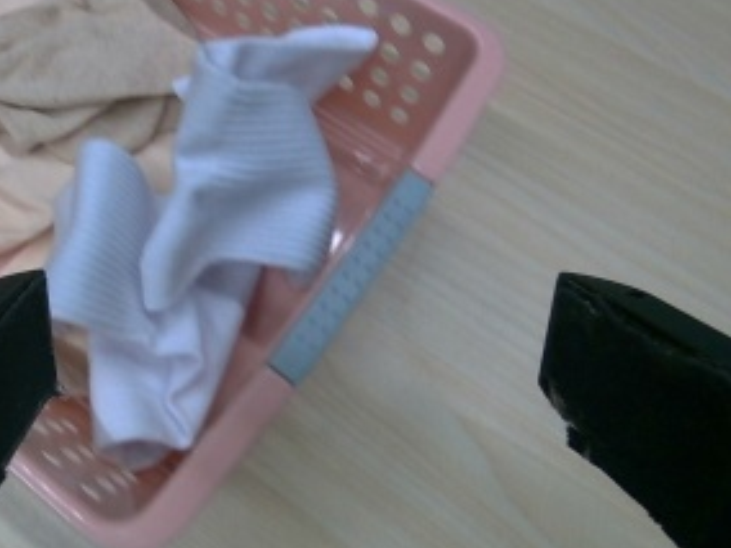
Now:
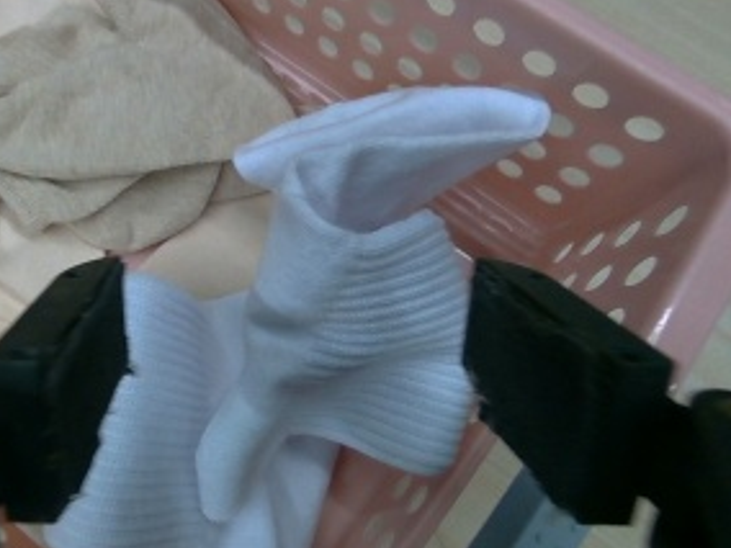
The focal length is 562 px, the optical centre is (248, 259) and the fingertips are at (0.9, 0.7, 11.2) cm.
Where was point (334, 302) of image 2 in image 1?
[227, 126]
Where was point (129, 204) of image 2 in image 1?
[96, 130]
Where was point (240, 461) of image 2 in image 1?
[171, 255]
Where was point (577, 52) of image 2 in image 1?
out of view
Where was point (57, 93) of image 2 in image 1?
[44, 48]
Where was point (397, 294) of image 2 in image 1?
[271, 127]
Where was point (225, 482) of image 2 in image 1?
[160, 272]
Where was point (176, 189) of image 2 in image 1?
[132, 119]
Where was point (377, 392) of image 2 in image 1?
[266, 211]
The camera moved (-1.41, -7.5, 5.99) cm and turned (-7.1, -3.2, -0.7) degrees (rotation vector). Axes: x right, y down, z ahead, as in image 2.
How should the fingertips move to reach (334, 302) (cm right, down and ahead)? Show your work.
Match in image 1: (227, 126)
Lens distortion: small
Without the rotation = (227, 126) rotated by (7.1, 3.2, 0.7) degrees = (260, 50)
Parallax in y = 50 - 302 = -252 px
Pixels from centre = 50 - 259 = -209 px
Depth = (focal length * move down - pixels from centre * move ahead) / parallax = (562 * (-7.5) - (-209) * 5.99) / (-252) = (-4215 - (-1251.91)) / (-252) = -2963.09 / (-252) = 11.8 cm
Right of the camera = (x - centre x) * depth / focal length = (334 - 248) * 11.8 / 562 = 1.8 cm
Down from the camera = (y - centre y) * depth / focal length = (302 - 259) * 11.8 / 562 = 0.9 cm
From the fingertips = (right, down, depth) - fingertips = (1.8, 0.9, 11.8) - (0.9, 0.7, 11.2) = (0.9, 0.2, 0.6) cm
Is that point where the fingertips would close? yes
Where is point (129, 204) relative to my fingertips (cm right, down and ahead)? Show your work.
Match in image 1: (96, 130)
Lens distortion: small
Without the rotation = (96, 130) rotated by (7.1, 3.2, 0.7) degrees = (126, 55)
Parallax in y = 55 - 204 = -149 px
Pixels from centre = 55 - 259 = -204 px
Depth = (focal length * move down - pixels from centre * move ahead) / parallax = (562 * (-7.5) - (-204) * 5.99) / (-149) = (-4215 - (-1221.96)) / (-149) = -2993.04 / (-149) = 20.1 cm
Right of the camera = (x - centre x) * depth / focal length = (129 - 248) * 20.1 / 562 = -4.3 cm
Down from the camera = (y - centre y) * depth / focal length = (204 - 259) * 20.1 / 562 = -2.0 cm
From the fingertips = (right, down, depth) - fingertips = (-4.3, -2.0, 20.1) - (0.9, 0.7, 11.2) = (-5.2, -2.7, 8.9) cm
Is that point where the fingertips would close? no
